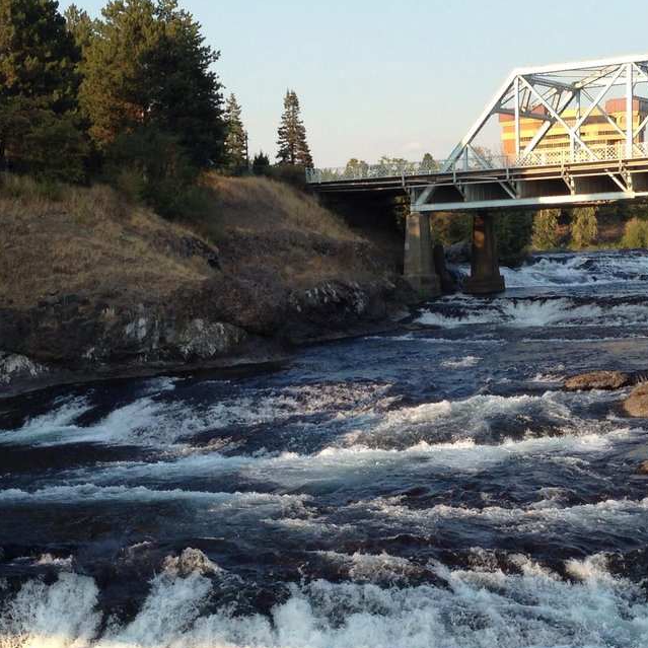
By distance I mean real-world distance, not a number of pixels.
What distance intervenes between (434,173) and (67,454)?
1543 inches

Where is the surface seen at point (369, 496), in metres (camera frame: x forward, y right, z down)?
(17.30, 0.76, 2.87)

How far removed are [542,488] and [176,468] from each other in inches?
289

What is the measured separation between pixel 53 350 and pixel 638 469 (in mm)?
19558

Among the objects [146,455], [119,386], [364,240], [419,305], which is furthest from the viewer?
[364,240]

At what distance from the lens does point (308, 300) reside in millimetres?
41878

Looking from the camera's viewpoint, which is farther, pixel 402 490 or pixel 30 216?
pixel 30 216

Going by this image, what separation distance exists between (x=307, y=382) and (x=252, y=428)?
578 centimetres

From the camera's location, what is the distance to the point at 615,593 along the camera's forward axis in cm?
1248

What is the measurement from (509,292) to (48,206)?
26.3 metres

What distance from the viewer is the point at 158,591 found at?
13073 millimetres

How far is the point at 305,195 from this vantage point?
64.5 m

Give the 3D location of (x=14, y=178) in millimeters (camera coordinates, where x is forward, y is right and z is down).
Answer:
(43706, -12658, -5892)

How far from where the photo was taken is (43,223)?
39782mm

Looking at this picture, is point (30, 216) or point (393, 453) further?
point (30, 216)

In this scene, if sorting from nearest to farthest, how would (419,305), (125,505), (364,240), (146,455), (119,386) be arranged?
(125,505) < (146,455) < (119,386) < (419,305) < (364,240)

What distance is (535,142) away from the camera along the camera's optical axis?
5919 centimetres

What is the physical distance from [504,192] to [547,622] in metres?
50.0

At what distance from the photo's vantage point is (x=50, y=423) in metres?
26.2

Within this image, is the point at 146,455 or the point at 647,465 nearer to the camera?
the point at 647,465

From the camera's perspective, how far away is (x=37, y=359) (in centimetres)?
3152

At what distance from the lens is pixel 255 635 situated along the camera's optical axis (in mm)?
11835

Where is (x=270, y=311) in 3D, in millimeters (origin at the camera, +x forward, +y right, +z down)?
(37706, -1918, -414)
